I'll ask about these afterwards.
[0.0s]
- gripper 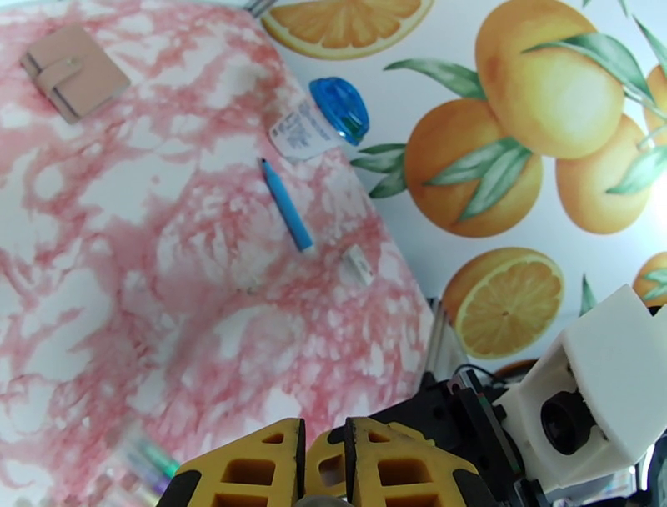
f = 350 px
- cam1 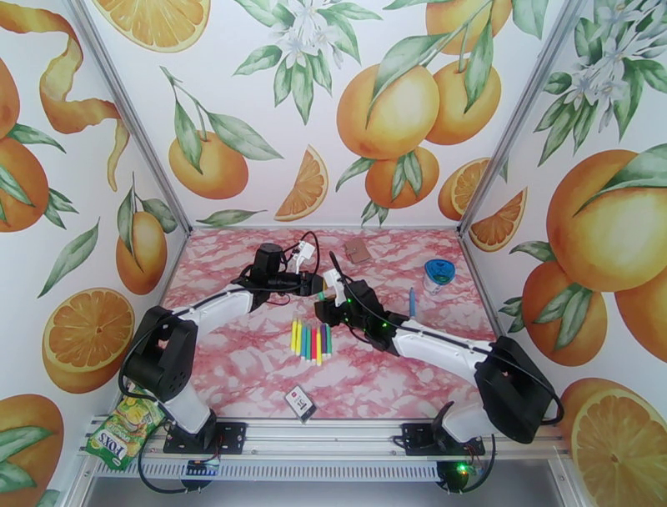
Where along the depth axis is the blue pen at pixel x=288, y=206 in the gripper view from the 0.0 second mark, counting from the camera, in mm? 401 millimetres
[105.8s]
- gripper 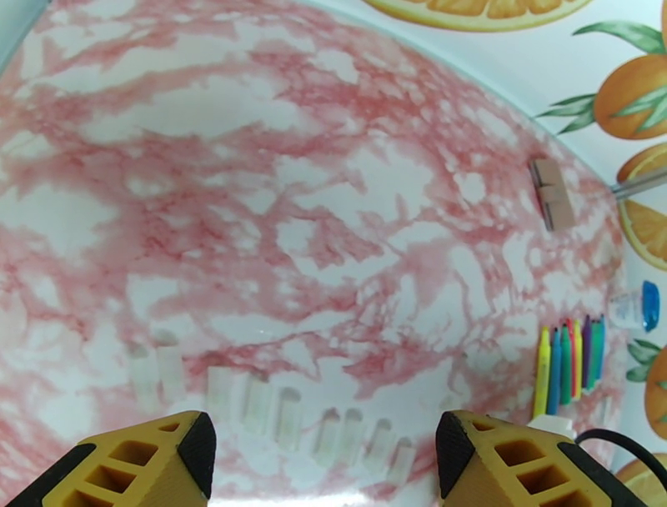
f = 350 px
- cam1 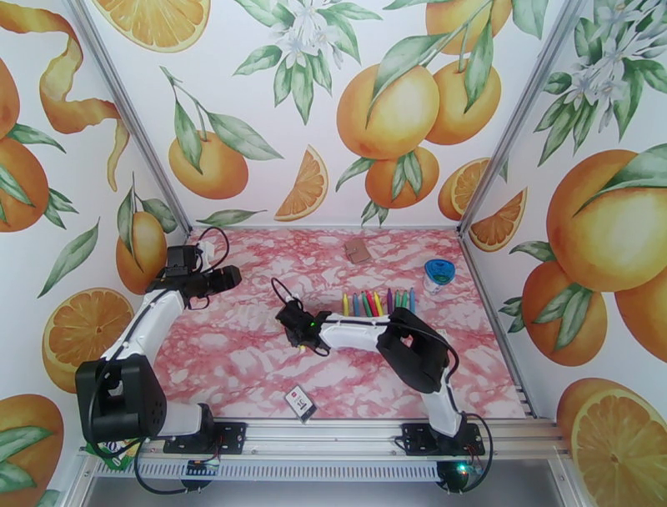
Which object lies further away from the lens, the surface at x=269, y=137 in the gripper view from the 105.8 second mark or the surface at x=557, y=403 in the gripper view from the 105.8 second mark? The surface at x=557, y=403 in the gripper view from the 105.8 second mark
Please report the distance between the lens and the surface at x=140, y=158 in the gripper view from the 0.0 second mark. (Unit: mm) 270 millimetres
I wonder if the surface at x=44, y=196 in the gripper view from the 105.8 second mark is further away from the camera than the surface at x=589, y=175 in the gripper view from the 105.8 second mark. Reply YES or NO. NO
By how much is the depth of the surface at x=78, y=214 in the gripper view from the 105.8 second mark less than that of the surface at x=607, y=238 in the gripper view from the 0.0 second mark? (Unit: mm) 330 millimetres
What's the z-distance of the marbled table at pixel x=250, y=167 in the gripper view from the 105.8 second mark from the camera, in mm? 252 millimetres
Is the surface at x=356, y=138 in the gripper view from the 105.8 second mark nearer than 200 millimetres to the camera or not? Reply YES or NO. NO
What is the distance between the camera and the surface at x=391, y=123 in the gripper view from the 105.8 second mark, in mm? 319 millimetres
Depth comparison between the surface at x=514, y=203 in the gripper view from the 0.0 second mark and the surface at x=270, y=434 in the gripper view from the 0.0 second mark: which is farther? The surface at x=514, y=203 in the gripper view from the 0.0 second mark
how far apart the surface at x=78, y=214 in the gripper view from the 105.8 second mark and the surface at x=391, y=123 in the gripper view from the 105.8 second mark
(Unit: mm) 280 millimetres
